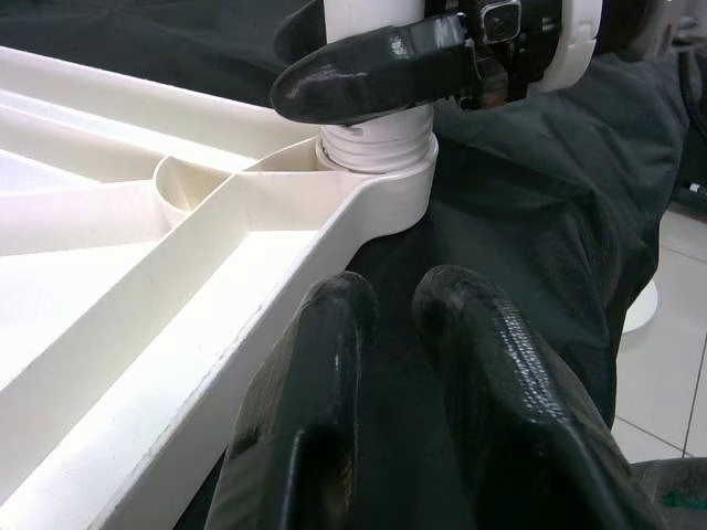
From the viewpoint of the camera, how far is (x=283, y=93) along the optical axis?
146 millimetres

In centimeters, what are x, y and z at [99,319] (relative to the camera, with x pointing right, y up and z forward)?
(-7.5, -1.6, 13.1)

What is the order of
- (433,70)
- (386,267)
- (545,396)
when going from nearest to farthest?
1. (545,396)
2. (433,70)
3. (386,267)

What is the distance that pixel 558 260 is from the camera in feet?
0.652

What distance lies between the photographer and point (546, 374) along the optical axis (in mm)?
63

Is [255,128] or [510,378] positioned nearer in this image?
[510,378]

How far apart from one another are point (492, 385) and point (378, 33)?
0.117 m

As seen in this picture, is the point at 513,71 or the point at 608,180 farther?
the point at 608,180

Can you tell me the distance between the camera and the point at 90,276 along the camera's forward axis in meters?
0.175

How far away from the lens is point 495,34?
0.138m

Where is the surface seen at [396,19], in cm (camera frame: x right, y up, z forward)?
(1.2, 7.6, 14.0)

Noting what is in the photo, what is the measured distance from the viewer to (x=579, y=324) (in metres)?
0.178

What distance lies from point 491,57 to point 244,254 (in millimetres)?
114

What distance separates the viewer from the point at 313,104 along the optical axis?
0.145m

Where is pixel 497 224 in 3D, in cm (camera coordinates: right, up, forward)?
(6.7, 1.9, 21.4)

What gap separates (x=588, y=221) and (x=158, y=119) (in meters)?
0.214

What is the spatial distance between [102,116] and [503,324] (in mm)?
232

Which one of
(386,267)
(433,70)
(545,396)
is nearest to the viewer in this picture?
(545,396)

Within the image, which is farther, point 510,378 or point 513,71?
point 513,71

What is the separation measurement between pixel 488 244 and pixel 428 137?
0.187 feet

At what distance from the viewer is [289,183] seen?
17.9 cm

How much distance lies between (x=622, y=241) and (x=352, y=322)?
0.193 meters

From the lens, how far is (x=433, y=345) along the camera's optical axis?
85 millimetres
